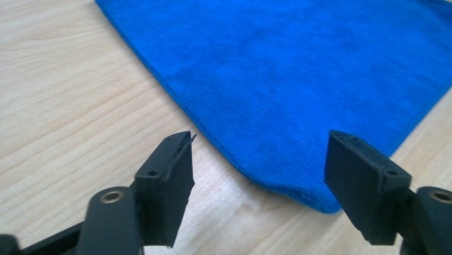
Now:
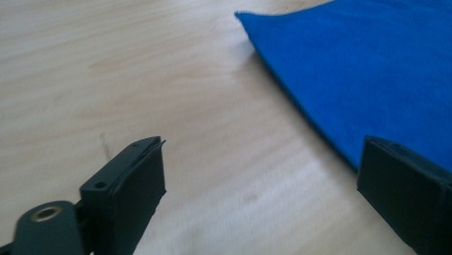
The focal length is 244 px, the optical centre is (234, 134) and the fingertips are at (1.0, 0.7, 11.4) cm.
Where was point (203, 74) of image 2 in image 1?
[53, 35]
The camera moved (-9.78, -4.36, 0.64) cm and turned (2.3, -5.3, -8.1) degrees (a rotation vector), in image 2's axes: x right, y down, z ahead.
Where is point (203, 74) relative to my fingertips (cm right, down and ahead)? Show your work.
In image 1: (53, 35)
Lens distortion: small
With the camera's turn undone = (53, 35) rotated by (-2.3, 5.3, 8.1) degrees = (102, 30)
Parallax in x = 102 − 203 = -101 px
Pixels from centre = 102 − 234 = -132 px
Depth = (focal length × move right − pixels from centre × move ahead) ÷ parallax = (244 × (-9.78) − (-132) × 0.64) ÷ (-101) = (-2386.32 − (-84.48)) ÷ (-101) = -2301.84 ÷ (-101) = 22.8 cm
Right of the camera = (x − centre x) × depth ÷ focal length = (203 − 234) × 22.8 ÷ 244 = -2.9 cm
Down from the camera = (y − centre y) × depth ÷ focal length = (74 − 134) × 22.8 ÷ 244 = -5.6 cm
From the fingertips = (right, down, depth) − fingertips = (-2.9, -5.6, 22.8) − (1.0, 0.7, 11.4) = (-3.9, -6.3, 11.4) cm
Would closing now pinch that exact spot? no
